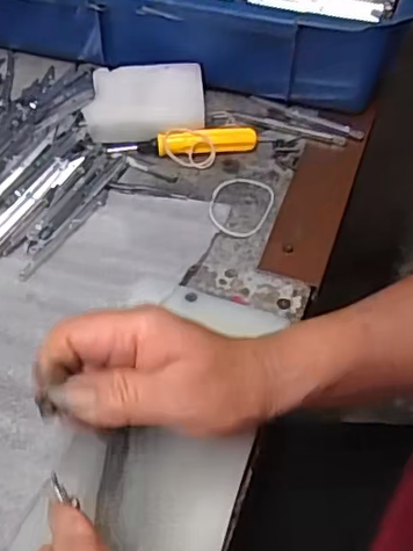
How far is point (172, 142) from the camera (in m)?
0.458
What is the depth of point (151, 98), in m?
0.471
